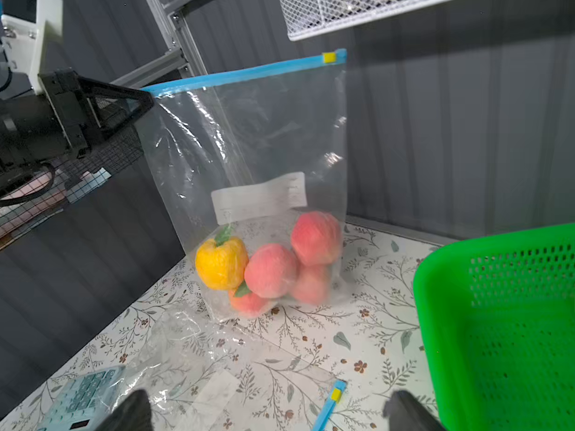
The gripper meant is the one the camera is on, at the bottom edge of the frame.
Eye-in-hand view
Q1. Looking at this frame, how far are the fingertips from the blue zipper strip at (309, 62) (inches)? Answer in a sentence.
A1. Right now, the blue zipper strip at (309, 62) is 11.8 in from the gripper tips.

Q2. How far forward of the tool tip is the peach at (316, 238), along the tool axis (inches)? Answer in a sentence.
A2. Counting only the direction the gripper points, the peach at (316, 238) is ahead of the jaw tips by 11.3 in.

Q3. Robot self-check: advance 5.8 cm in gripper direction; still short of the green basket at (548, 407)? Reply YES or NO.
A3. YES

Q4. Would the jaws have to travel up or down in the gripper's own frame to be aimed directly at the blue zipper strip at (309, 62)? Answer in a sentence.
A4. To aim directly at the blue zipper strip at (309, 62), the end effector must shift, in its own frame, up.

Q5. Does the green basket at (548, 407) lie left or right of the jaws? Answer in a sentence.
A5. The side of the gripper that the green basket at (548, 407) is on is the right.

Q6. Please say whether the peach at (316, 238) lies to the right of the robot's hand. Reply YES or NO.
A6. YES

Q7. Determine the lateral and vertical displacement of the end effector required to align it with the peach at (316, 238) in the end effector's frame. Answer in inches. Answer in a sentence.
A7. In the end effector's frame, pointing the fingers straight at the peach at (316, 238) calls for a shift of 2.0 in to the right and 3.9 in down.

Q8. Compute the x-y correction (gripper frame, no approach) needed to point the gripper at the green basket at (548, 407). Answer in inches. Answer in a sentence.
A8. The in-plane displacement from the gripper axis to the green basket at (548, 407) amounts to 10.8 in to the right and 7.9 in down.

